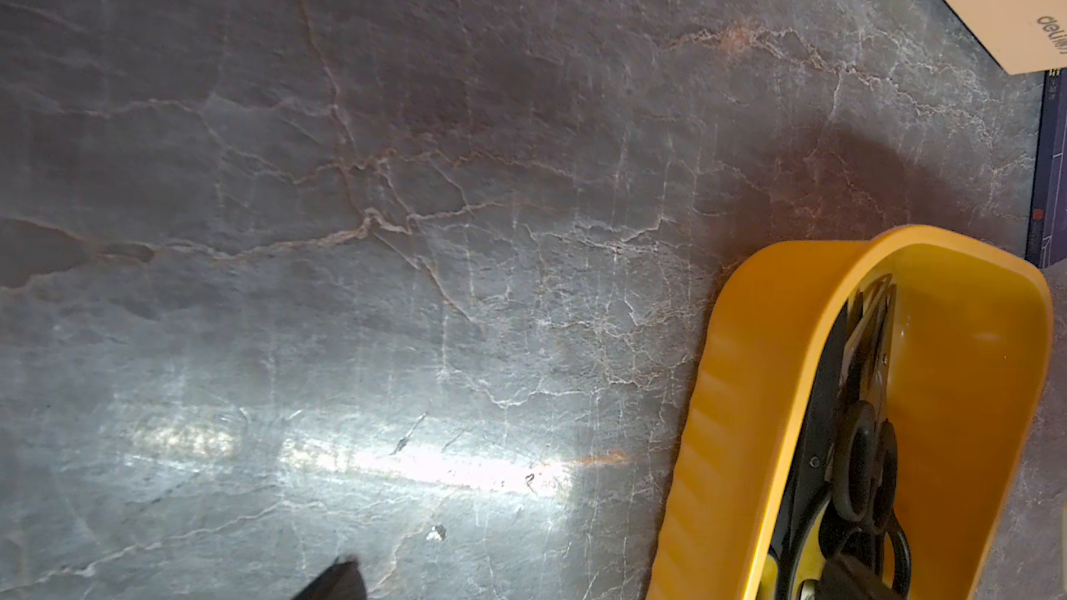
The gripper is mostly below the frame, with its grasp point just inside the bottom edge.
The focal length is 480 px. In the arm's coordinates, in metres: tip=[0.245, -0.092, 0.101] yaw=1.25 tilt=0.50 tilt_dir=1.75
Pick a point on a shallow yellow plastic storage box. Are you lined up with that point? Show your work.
Shallow yellow plastic storage box: at (974, 304)
Spot straight below the gripper: (484, 405)
Offset right in the picture ~ 0.225 m
Offset up in the picture ~ 0.021 m
Picture right, in the arm's axes = (cos(yaw), sin(yaw)) = (cos(1.25), sin(1.25)) = (0.315, 0.949)
Picture up, in the arm's axes = (-sin(yaw), cos(yaw)) = (-0.949, 0.315)
Move = offset right * picture right + offset up * picture up = 0.225 * (0.315, 0.949) + 0.021 * (-0.949, 0.315) = (0.051, 0.220) m
Target = tip + move = (0.245, -0.092) + (0.051, 0.220) = (0.296, 0.128) m
Distance to move = sqrt(0.051**2 + 0.220**2) = 0.226 m
Lined up (within 0.02 m)? 0.226 >= 0.02, so no
